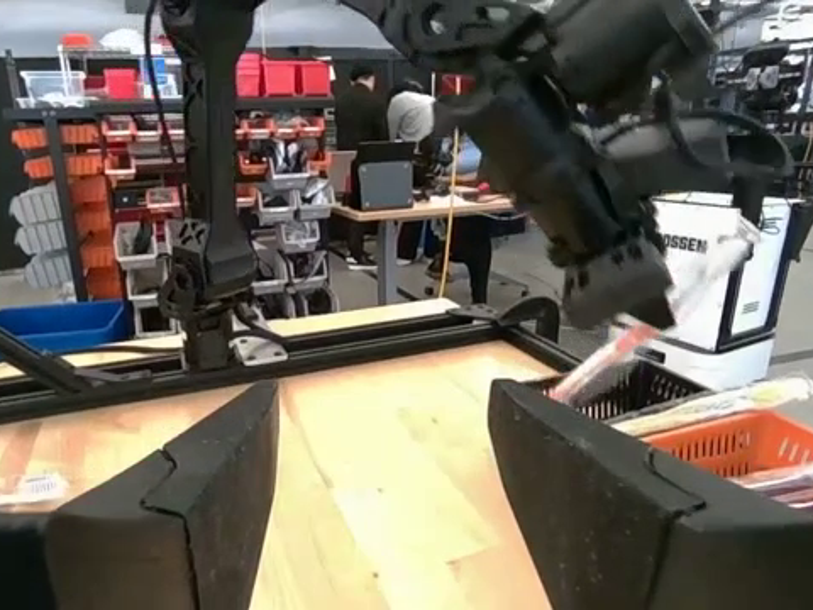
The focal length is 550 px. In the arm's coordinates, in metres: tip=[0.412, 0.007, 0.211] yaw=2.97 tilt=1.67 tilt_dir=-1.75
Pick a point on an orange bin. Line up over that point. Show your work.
Orange bin: pixel (754, 441)
Going straight down, the gripper lands: below the picture
Gap right in the picture ≈ 0.287 m
Gap up in the picture ≈ 0.254 m
Picture right, in the arm's axes = (cos(yaw), sin(yaw)) = (cos(2.97), sin(2.97)) = (-0.985, 0.171)
Picture up, in the arm's axes = (-sin(yaw), cos(yaw)) = (-0.171, -0.985)
Move = gap right × picture right + gap up × picture up = 0.287 × (-0.985, 0.171) + 0.254 × (-0.171, -0.985) = (-0.326, -0.201) m
Target = tip + move = (0.412, 0.007) + (-0.326, -0.201) = (0.086, -0.194) m
Length of the move = √((-0.326)² + (-0.201)²) = 0.383 m
Lined up before the move (within 0.02 m)? 0.383 ≥ 0.02, so no
